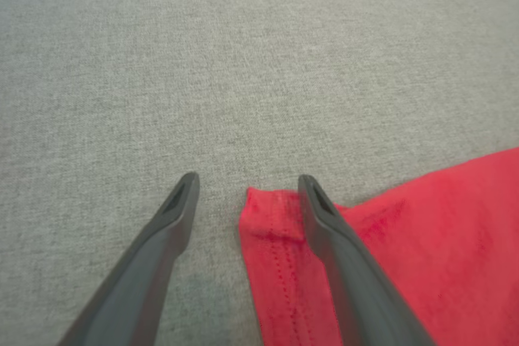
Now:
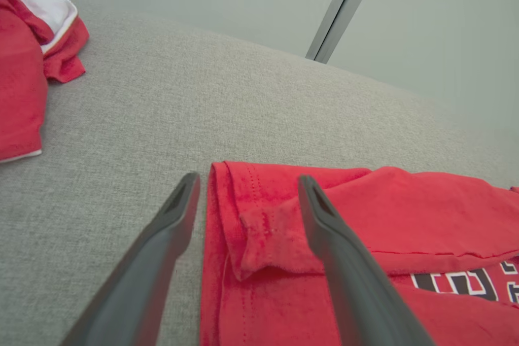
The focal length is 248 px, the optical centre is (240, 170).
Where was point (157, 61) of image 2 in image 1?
[101, 126]
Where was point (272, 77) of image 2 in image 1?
[326, 70]
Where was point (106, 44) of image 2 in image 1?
out of view
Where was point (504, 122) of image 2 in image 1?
out of view
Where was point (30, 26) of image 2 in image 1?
out of view
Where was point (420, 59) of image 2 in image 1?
out of view
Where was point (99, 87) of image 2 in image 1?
[7, 268]
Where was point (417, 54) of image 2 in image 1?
out of view
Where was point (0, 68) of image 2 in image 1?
out of view
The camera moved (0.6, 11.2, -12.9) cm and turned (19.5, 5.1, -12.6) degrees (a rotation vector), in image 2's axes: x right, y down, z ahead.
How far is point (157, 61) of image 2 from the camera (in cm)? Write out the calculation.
In image 1: (101, 126)
Lens distortion: small
Without the rotation = (101, 126) rotated by (-19.5, -5.1, 12.6) degrees = (78, 178)
Parallax in y = 178 - 61 = 117 px
Pixels from centre = 178 - 170 = 8 px
Depth = (focal length · move down - pixels from centre · move ahead) / parallax = (248 · 11.2 - 8 · (-12.9)) / 117 = (2777.6 - (-103.2)) / 117 = 2880.8 / 117 = 24.6 cm
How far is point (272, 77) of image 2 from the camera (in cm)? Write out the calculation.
In image 1: (326, 70)
Lens distortion: small
Without the rotation = (326, 70) rotated by (-19.5, -5.1, 12.6) degrees = (307, 177)
Parallax in y = 177 - 77 = 100 px
Pixels from centre = 177 - 170 = 7 px
Depth = (focal length · move down - pixels from centre · move ahead) / parallax = (248 · 11.2 - 7 · (-12.9)) / 100 = (2777.6 - (-90.3)) / 100 = 2867.9 / 100 = 28.7 cm
